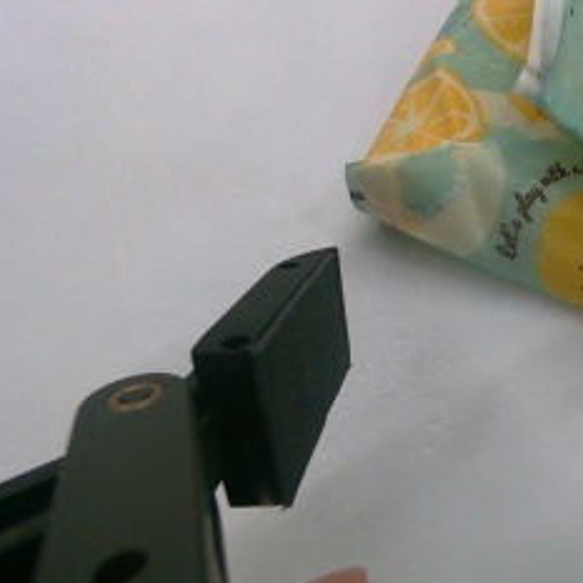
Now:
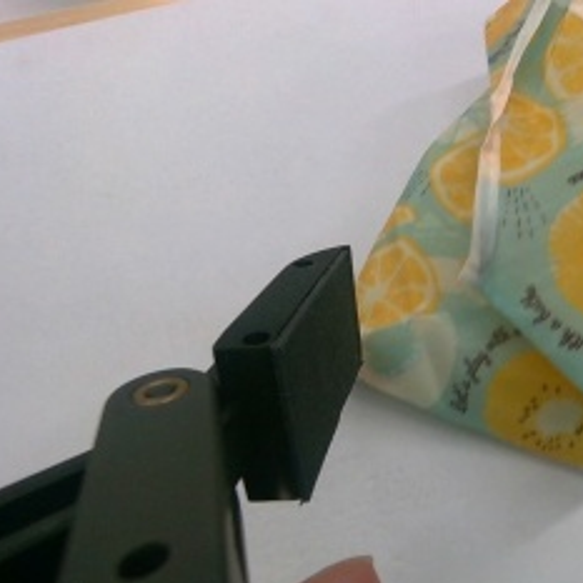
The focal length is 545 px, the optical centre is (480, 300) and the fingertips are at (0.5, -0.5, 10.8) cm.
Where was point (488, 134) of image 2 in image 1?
out of view
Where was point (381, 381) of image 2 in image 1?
[415, 222]
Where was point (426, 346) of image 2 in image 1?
[470, 178]
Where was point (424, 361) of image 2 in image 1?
[466, 196]
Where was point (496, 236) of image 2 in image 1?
[562, 31]
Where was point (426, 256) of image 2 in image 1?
[468, 88]
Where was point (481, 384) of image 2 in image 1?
[534, 224]
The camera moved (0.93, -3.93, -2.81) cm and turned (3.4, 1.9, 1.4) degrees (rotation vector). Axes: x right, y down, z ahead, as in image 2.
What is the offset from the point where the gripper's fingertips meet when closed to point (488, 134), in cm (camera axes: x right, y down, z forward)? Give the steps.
Match in image 1: out of view, so can't triangulate
Estimated depth ≈ 17.7 cm
Right of the camera = (x - centre x) × depth / focal length = (488 - 480) × 17.7 / 545 = 0.3 cm
Down from the camera = (y - centre y) × depth / focal length = (134 - 300) × 17.7 / 545 = -5.4 cm
Offset = (right, down, depth) - fingertips = (0.3, -5.4, 17.7) - (0.5, -0.5, 10.8) = (-0.2, -4.9, 6.9) cm
Between the fingers? no
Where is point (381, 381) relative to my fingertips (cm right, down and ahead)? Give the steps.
Match in image 1: (415, 222)
Lens distortion: small
Corrected for the turn = (415, 222) rotated by (-3.4, -1.9, -1.4) degrees = (396, 256)
Parallax in y = 256 - 381 = -125 px
Pixels from centre = 256 - 300 = -44 px
Depth = (focal length × move down - pixels from centre × move ahead) / parallax = (545 × (-3.93) - (-44) × (-2.81)) / (-125) = (-2141.85 - 123.64) / (-125) = -2265.49 / (-125) = 18.1 cm
Right of the camera = (x - centre x) × depth / focal length = (381 - 480) × 18.1 / 545 = -3.3 cm
Down from the camera = (y - centre y) × depth / focal length = (381 - 300) × 18.1 / 545 = 2.7 cm
Offset = (right, down, depth) - fingertips = (-3.3, 2.7, 18.1) - (0.5, -0.5, 10.8) = (-3.8, 3.2, 7.3) cm
Between the fingers? no
